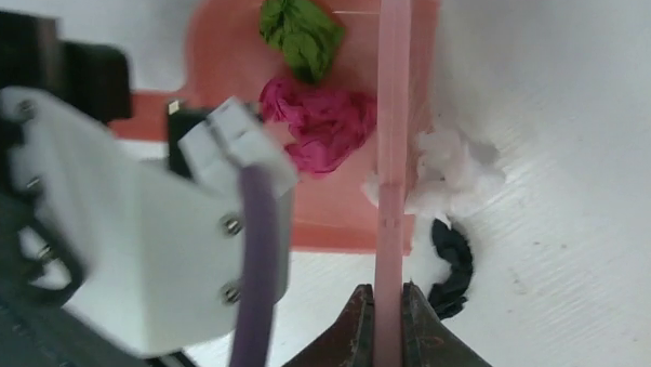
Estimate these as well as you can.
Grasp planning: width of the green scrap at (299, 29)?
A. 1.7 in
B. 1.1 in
B
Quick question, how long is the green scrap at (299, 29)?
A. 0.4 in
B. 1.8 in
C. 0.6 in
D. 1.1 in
B
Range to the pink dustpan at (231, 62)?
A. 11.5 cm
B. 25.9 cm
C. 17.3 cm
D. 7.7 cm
B
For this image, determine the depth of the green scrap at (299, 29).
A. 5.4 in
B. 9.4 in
B
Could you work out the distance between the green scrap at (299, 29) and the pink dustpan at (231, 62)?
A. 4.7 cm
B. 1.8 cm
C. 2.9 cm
A
